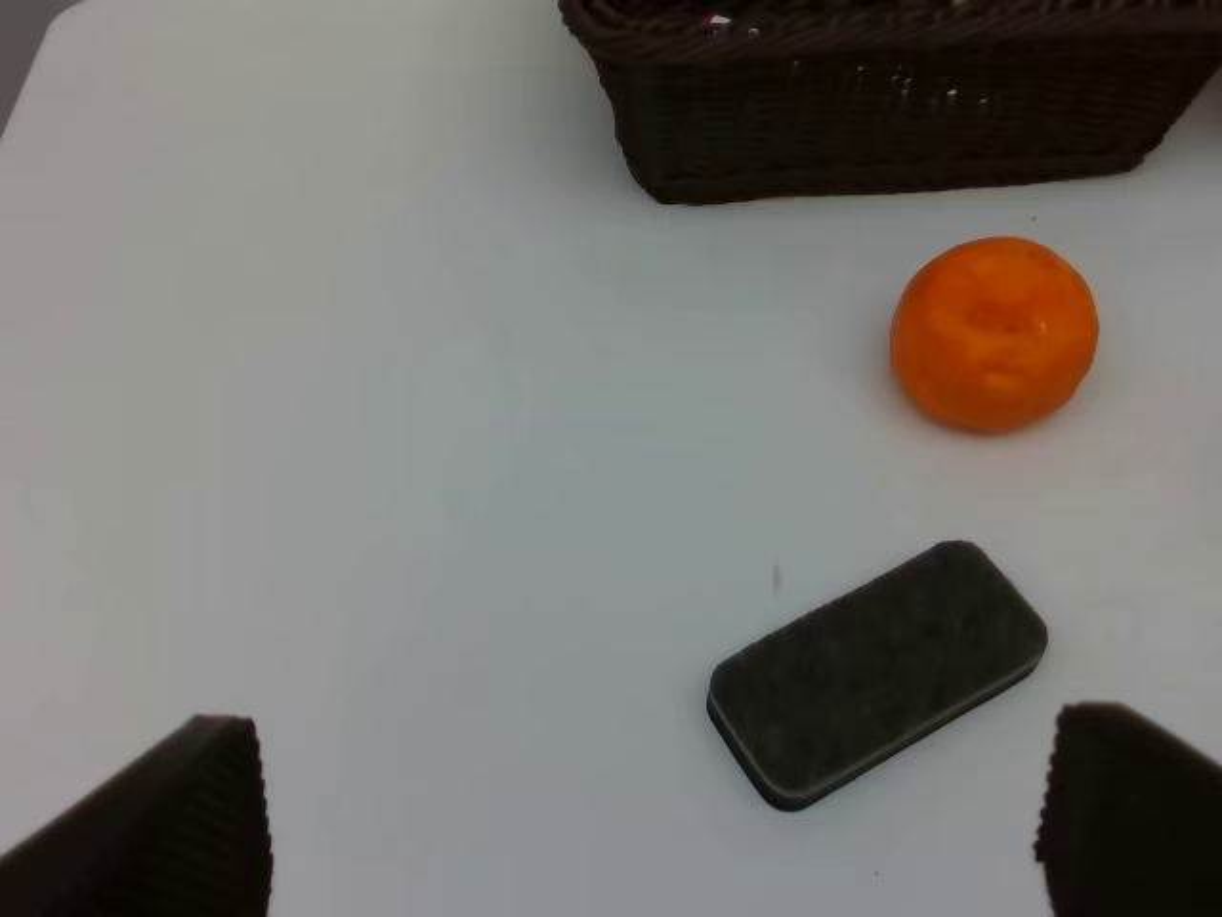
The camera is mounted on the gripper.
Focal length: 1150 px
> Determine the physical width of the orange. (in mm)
It measures about 74 mm.
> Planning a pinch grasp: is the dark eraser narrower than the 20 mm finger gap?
No.
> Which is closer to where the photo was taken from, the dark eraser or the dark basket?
The dark eraser is in front.
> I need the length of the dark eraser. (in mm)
I'd put the dark eraser at 114 mm.
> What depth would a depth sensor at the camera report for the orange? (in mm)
Roughly 421 mm.
